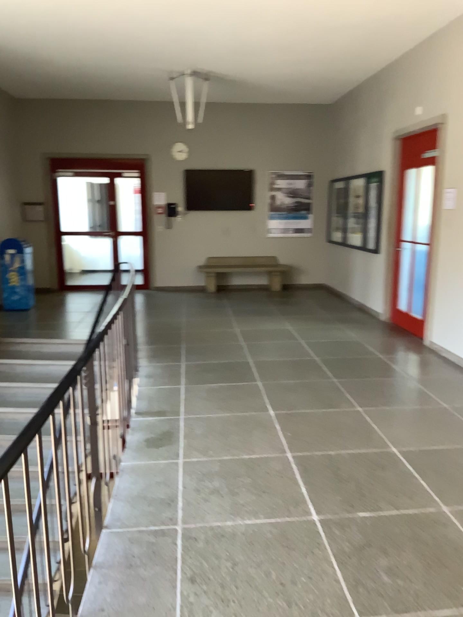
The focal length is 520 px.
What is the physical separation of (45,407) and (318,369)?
3.41m

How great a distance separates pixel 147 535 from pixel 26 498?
0.97m

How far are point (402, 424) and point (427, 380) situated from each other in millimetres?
1056

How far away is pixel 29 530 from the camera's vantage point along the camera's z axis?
5.52 feet

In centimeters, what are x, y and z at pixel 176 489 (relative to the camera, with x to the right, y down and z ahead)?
(-30, 105, 288)

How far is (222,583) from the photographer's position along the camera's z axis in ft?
7.09

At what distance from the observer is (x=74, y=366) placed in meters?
2.23

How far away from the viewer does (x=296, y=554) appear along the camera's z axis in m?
2.34

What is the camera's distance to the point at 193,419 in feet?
12.4

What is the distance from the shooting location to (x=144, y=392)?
427 cm

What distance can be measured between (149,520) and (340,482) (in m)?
1.09

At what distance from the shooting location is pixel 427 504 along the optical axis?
2730 mm

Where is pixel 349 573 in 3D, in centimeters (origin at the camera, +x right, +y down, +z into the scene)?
(51, 116, 221)

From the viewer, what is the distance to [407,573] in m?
2.21

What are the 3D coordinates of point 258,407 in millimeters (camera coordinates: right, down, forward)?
(214, 821, 4012)

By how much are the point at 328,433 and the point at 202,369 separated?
5.44 ft

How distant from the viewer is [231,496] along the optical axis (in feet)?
9.19
